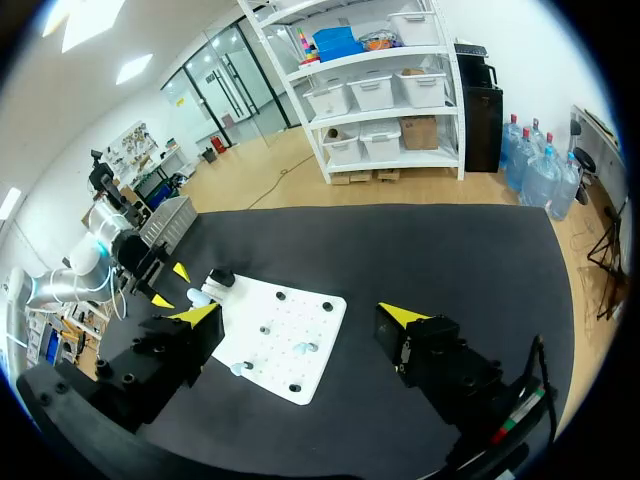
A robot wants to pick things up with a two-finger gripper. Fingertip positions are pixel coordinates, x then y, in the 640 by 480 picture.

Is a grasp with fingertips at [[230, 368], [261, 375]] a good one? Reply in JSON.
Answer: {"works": true}

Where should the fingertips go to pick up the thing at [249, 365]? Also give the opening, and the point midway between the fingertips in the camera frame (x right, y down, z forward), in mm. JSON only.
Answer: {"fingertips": [[230, 364], [262, 378]], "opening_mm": 62, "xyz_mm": [-88, 196, 243]}

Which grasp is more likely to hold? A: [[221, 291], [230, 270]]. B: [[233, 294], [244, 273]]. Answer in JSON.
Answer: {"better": "A", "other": "slips"}

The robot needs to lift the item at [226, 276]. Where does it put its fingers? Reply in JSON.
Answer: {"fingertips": [[218, 292], [230, 268]]}

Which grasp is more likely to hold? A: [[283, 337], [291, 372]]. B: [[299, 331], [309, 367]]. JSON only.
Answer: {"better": "B", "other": "misses"}

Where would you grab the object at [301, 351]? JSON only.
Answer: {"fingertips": [[304, 336], [308, 360]]}

